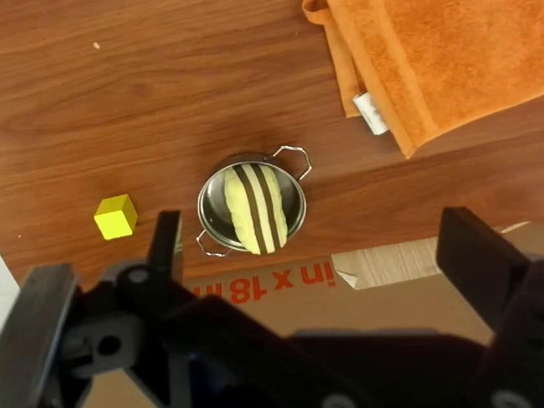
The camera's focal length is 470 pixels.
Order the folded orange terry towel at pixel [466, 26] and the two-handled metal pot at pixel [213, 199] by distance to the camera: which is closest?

The folded orange terry towel.

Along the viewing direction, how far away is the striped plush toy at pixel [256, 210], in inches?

~16.0 in.

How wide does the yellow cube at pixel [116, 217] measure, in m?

~0.041 m.

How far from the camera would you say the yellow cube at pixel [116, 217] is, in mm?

~453 mm.

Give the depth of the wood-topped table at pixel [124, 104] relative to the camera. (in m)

~0.425 m.

